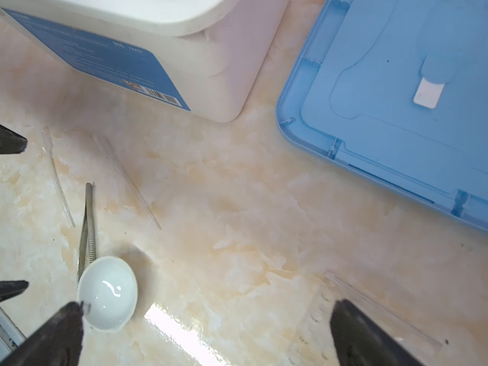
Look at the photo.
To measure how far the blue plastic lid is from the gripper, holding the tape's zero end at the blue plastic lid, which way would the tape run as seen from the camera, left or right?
left
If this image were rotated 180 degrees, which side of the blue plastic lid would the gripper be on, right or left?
right
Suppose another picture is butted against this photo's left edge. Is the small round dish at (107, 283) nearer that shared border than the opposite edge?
yes
